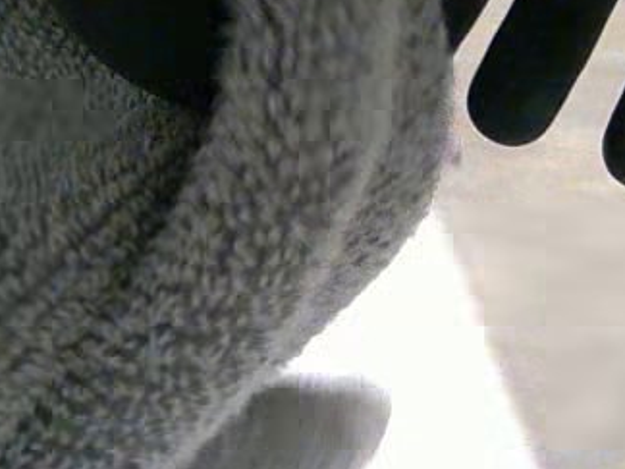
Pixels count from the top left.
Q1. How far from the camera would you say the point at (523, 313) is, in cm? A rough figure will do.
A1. 58 centimetres.

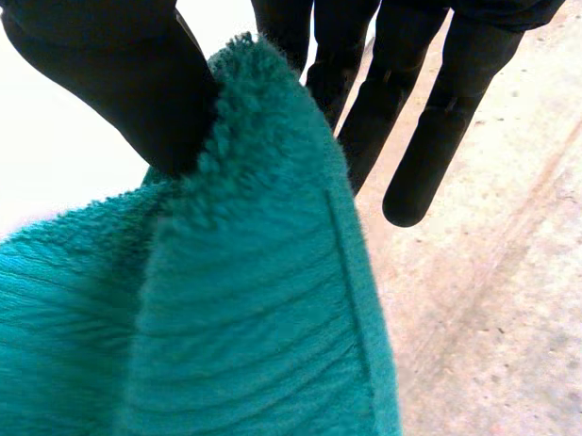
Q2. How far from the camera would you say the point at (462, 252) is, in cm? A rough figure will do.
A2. 72 centimetres.

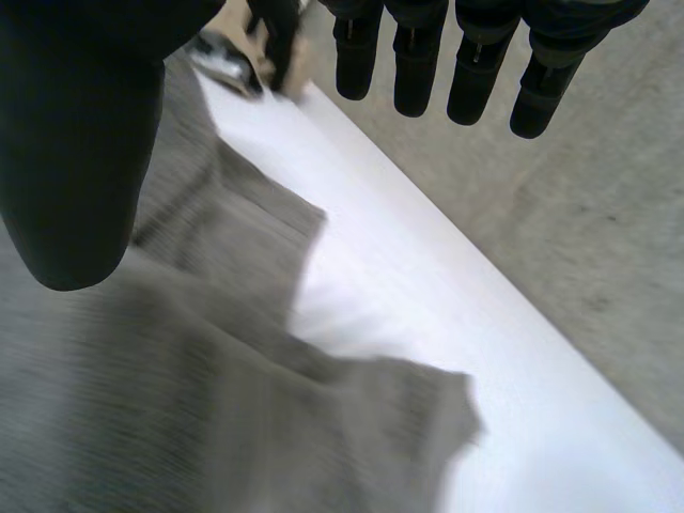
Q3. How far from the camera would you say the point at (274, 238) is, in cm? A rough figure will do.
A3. 37 centimetres.

